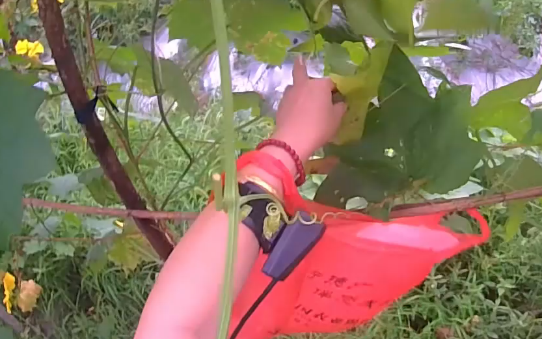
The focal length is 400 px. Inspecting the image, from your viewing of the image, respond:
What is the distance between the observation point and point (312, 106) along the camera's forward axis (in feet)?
1.380

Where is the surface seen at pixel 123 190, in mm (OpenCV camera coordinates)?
(-239, 38, 608)

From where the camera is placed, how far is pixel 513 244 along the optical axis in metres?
1.198

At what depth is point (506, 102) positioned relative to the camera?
487 mm

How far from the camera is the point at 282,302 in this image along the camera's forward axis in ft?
1.613

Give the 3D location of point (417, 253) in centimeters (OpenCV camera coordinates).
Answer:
(18.9, 11.5, 50.2)

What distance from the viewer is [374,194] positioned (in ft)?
1.655

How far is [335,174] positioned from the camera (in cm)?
52.4

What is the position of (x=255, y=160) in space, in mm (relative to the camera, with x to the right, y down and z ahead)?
(-15, -8, 372)

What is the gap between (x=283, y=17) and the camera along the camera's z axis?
23.97 inches

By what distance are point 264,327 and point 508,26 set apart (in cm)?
249.0

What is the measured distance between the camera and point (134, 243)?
0.923 m

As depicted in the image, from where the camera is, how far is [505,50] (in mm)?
2430
